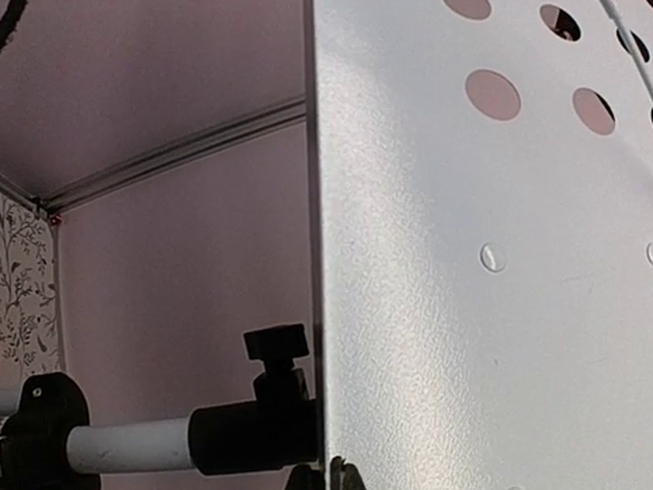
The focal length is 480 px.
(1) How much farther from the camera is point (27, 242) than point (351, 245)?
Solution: 52.4 cm
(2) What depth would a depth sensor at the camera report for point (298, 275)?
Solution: 66.6 cm
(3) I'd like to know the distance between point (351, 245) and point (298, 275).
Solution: 55.6 cm
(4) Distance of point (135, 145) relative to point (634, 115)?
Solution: 72.2 cm
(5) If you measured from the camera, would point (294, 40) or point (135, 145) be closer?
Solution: point (294, 40)
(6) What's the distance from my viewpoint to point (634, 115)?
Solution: 15.1 cm
